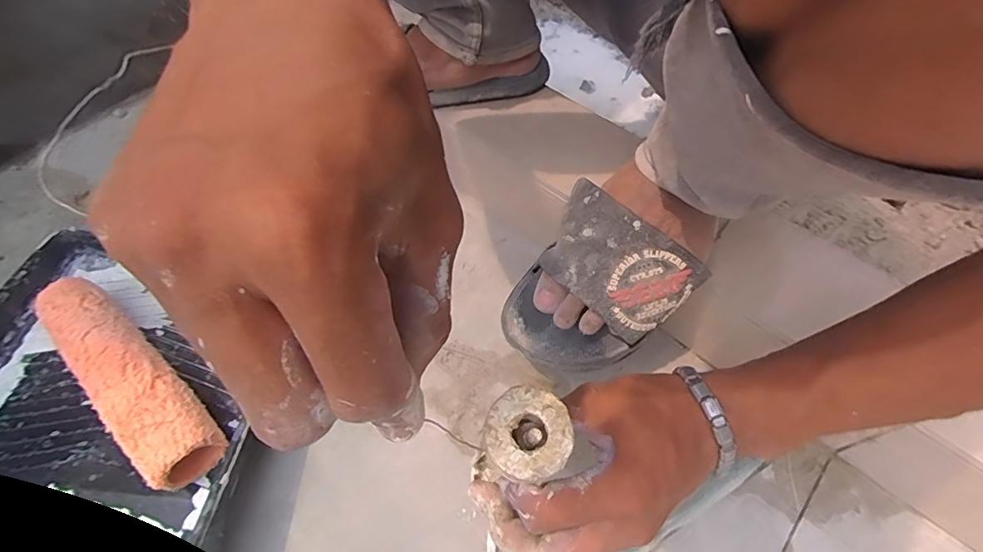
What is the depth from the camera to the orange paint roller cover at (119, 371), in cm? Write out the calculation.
Edge pixels: (55, 280), (199, 478)
True span parallel to the image plane ≈ 20.9 cm
Span in pixels = sqrt((199 - 55)^2 + (478 - 280)^2) = 245 px
Focal length ≈ 480 px
Distance from the camera = focal length * true span / span in pixels = 480 * 20.9 / 245 = 40.9 cm
